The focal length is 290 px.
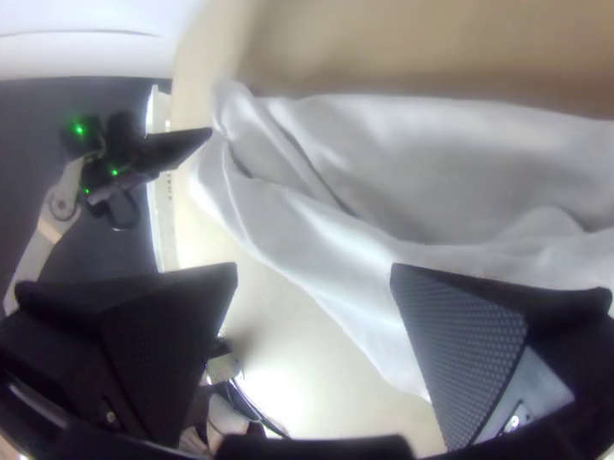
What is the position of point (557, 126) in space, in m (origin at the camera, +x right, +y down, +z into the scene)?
(0.126, -0.048, 0.100)

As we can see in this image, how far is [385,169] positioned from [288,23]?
0.642 ft

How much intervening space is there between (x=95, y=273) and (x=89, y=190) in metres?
1.232

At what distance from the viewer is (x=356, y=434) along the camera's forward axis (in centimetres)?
26.8

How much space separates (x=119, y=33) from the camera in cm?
76.1

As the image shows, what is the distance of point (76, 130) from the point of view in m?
0.298

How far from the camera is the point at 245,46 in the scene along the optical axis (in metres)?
0.319

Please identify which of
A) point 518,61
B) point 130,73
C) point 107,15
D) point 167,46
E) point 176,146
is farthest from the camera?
point 130,73

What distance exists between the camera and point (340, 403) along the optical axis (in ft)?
0.917

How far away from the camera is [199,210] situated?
0.500 metres

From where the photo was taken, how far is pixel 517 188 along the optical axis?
130mm

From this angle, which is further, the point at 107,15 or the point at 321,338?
the point at 107,15

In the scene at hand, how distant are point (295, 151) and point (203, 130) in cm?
16.4

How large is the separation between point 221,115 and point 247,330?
30.7cm

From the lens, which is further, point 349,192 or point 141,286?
point 349,192

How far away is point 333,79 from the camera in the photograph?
0.219m

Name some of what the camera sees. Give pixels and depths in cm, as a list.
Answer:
- shirt (451,170): 16.0 cm

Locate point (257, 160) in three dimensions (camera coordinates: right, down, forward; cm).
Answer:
(-4.6, -6.4, 26.7)
